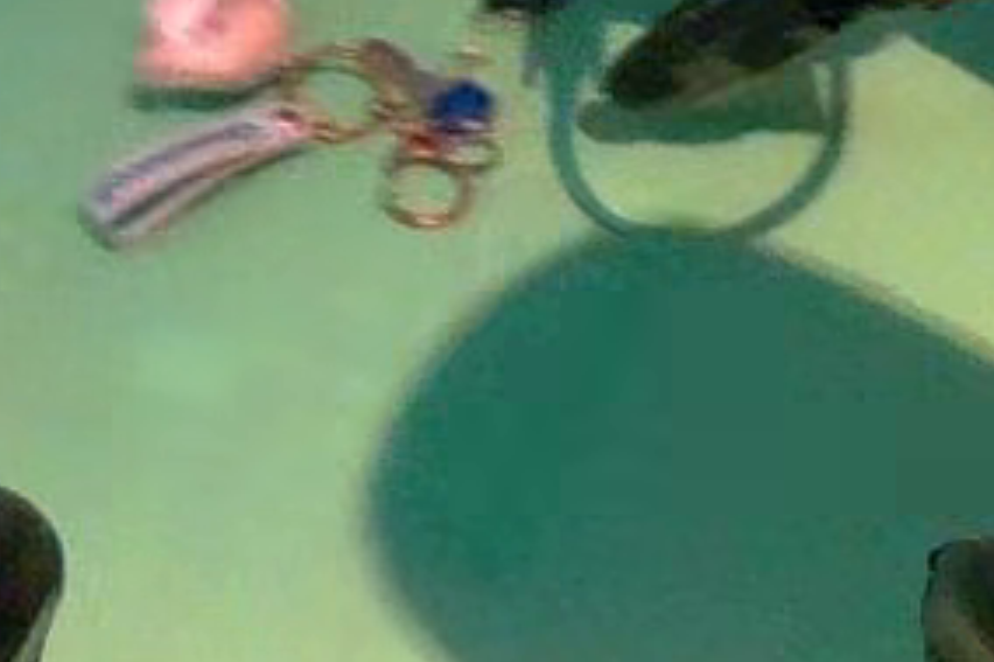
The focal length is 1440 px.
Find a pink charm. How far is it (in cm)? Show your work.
Pixel: (204, 19)
Endpoints: (145, 29), (288, 29)
Size in pixels = 288 − 145 = 143 px
Real size ≈ 3.8 cm
Depth = focal length × real size / size in pixels = 1440 × 3.8 / 143 = 38.3 cm
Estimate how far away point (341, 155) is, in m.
0.380
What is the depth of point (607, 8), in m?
0.402
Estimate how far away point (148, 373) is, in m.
0.349
